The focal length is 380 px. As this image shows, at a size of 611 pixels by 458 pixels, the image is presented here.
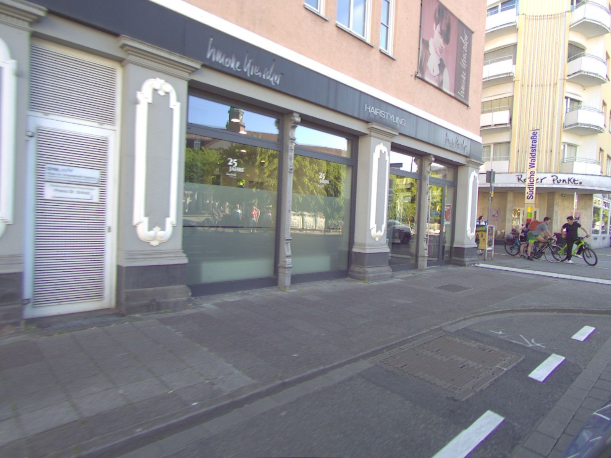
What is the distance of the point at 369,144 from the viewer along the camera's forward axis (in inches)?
318

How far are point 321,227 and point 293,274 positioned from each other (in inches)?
44.8

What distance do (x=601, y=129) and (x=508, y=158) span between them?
21.5 ft

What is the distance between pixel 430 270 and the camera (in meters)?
9.66

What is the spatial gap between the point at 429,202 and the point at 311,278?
185 inches

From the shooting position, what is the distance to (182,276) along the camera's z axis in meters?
5.68

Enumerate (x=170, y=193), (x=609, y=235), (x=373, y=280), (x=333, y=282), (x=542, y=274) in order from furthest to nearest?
(x=609, y=235) > (x=170, y=193) > (x=542, y=274) > (x=373, y=280) > (x=333, y=282)

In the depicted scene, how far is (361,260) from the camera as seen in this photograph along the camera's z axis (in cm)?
812

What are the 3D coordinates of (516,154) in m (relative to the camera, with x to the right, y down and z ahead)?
(13.77, -4.67, 24.88)

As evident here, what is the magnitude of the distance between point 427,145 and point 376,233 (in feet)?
9.85

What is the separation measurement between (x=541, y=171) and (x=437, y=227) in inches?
620

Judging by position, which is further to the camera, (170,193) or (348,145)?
(170,193)

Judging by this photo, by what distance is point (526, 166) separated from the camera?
24960 millimetres

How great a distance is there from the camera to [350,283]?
738cm

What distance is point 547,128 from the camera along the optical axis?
80.2ft

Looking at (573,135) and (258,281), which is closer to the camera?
(258,281)

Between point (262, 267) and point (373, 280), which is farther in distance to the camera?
point (373, 280)

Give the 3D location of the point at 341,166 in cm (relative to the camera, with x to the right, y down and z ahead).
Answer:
(80, -132, 840)

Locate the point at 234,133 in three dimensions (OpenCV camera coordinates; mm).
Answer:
(-1121, -1448, 5968)

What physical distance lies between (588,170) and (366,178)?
22531mm

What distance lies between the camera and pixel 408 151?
31.5ft

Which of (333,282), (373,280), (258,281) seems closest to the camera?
(258,281)

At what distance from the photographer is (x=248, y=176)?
12569 mm
